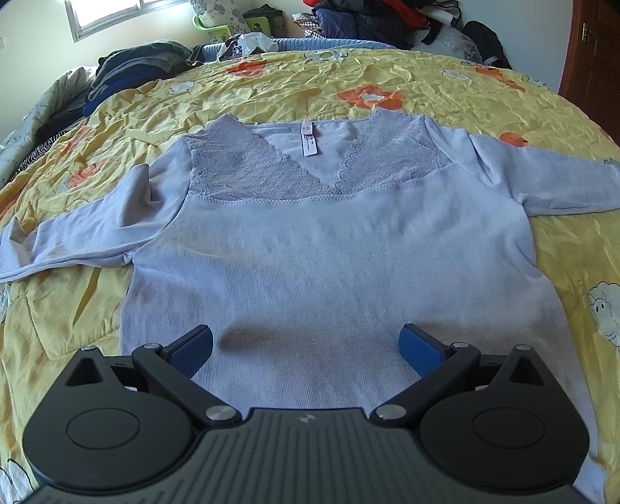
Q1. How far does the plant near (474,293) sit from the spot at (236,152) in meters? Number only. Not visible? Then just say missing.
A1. missing

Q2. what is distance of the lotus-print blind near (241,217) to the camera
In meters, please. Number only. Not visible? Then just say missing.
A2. missing

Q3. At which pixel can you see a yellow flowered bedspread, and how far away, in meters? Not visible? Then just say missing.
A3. (426,89), 0.385 metres

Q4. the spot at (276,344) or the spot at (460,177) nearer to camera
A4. spot at (276,344)

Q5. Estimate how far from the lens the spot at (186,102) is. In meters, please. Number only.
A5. 0.422

